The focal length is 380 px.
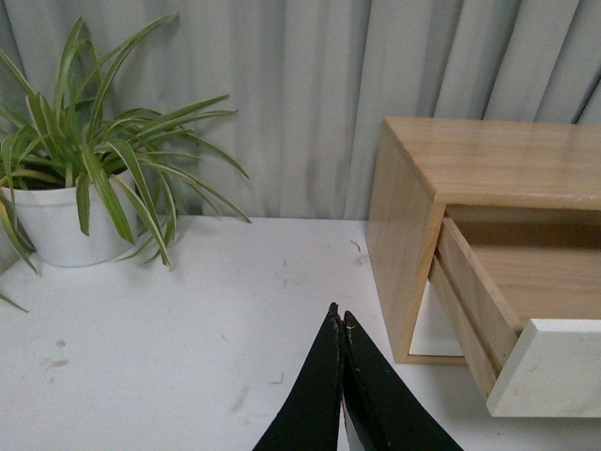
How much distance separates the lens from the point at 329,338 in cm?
8.4

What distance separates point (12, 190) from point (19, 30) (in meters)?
0.250

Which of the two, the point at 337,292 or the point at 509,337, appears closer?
the point at 509,337

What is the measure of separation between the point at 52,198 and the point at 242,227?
290 mm

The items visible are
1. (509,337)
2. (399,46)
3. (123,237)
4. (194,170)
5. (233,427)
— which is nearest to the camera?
(509,337)

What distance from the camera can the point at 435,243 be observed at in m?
0.331

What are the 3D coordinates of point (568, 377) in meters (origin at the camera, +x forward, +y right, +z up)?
(0.213, 0.154, -0.084)

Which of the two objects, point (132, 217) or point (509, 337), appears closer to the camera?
point (509, 337)

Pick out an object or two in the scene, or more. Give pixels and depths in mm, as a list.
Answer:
- white pot [56,221]: 487 mm
- cabinet [404,216]: 399 mm
- drawer [554,367]: 208 mm

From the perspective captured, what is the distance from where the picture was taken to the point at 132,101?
1.918ft

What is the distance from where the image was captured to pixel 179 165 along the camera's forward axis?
24.86 inches

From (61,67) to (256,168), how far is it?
12.30 inches

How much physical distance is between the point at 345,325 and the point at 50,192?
492 mm

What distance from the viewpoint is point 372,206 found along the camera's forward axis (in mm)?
584

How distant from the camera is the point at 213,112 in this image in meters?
0.584

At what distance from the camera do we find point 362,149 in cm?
60.9

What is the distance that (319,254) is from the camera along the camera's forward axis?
0.602m

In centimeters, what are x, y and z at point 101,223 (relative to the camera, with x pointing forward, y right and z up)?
(51.4, -27.4, 1.1)
